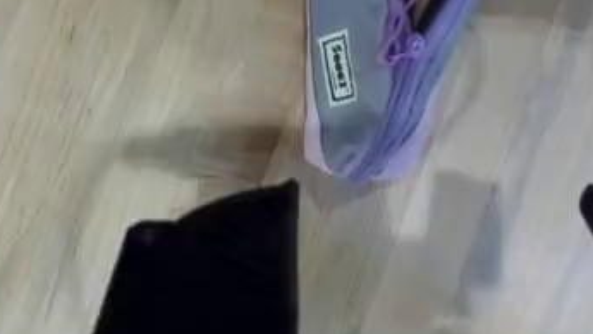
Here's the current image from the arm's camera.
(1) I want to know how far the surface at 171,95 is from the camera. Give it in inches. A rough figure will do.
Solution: The distance between the lens and the surface at 171,95 is 16 inches.
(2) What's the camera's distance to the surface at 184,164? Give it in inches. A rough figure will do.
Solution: The surface at 184,164 sits 15 inches from the camera.
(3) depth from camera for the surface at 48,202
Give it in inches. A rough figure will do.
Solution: The distance between the lens and the surface at 48,202 is 15 inches.
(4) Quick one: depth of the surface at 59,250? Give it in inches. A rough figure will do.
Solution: The surface at 59,250 sits 15 inches from the camera.
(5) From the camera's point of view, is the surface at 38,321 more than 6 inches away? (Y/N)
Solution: Y
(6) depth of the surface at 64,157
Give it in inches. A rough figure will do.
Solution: The surface at 64,157 lies at roughly 15 inches from the camera.
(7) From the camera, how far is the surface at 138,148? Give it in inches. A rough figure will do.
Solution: The camera is separated from the surface at 138,148 by 15 inches.
